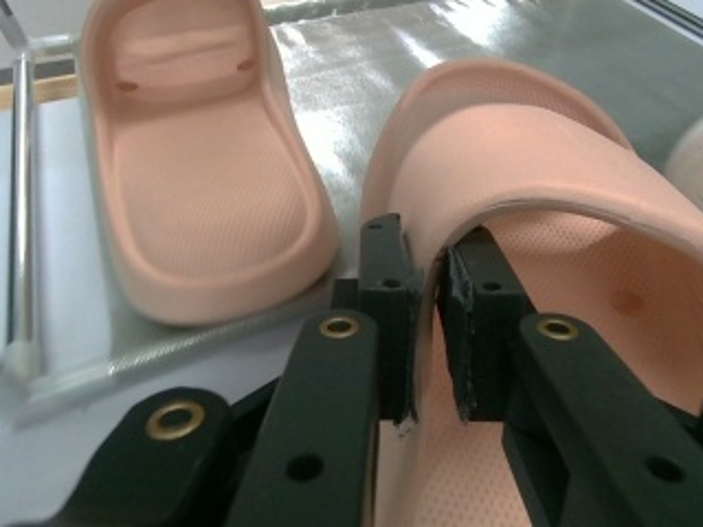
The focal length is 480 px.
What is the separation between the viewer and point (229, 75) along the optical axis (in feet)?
0.815

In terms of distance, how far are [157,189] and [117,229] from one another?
22 millimetres

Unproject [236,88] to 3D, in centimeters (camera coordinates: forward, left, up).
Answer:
(24.5, 5.8, 8.8)

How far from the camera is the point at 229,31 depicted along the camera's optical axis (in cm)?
24.4

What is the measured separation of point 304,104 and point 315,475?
10.42 inches

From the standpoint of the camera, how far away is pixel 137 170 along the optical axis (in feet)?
0.678

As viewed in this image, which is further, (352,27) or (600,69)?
(352,27)

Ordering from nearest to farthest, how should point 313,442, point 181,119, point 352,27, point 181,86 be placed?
point 313,442 < point 181,119 < point 181,86 < point 352,27

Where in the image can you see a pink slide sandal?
[585, 198]

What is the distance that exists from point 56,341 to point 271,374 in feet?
0.276

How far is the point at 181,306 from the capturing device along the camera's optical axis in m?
0.172

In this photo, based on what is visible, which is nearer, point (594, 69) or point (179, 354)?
point (179, 354)

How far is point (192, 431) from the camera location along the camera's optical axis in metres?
0.061

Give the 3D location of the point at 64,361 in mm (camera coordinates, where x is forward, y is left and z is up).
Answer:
(186, 106, -36)

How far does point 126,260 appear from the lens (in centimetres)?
17.8

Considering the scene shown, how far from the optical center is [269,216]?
186mm

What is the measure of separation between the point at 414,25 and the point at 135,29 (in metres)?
0.201

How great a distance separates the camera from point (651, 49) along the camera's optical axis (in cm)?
33.1
